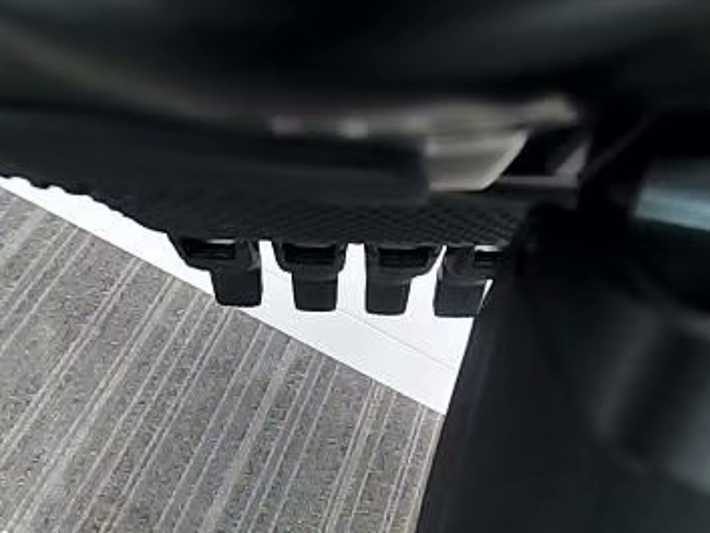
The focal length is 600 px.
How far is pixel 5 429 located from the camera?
55.6cm

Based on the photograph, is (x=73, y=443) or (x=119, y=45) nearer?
(x=119, y=45)

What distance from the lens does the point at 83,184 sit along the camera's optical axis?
0.068 meters

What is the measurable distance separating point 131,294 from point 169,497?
237 mm

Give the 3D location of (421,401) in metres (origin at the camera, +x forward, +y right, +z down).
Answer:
(0.739, 0.082, 0.169)

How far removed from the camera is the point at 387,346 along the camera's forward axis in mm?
687

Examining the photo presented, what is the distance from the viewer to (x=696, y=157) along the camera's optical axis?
53 mm

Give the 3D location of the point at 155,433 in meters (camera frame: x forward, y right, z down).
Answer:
(0.606, -0.211, 0.174)

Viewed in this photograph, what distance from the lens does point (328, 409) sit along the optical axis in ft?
2.275

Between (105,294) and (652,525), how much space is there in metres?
0.699

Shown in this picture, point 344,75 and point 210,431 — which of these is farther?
point 210,431

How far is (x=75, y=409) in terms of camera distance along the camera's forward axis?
0.591 m

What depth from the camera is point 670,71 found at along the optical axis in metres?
0.052

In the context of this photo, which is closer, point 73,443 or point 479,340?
point 479,340

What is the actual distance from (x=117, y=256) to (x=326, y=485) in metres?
0.359

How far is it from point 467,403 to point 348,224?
2.7 centimetres

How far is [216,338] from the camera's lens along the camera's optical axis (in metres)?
0.691

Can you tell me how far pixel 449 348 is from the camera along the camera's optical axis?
0.655 meters

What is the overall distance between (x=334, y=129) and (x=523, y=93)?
0.66 inches

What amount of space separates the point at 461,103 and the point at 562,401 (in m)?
0.027

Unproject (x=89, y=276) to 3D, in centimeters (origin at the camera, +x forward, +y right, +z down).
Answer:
(67.6, -30.0, 1.2)
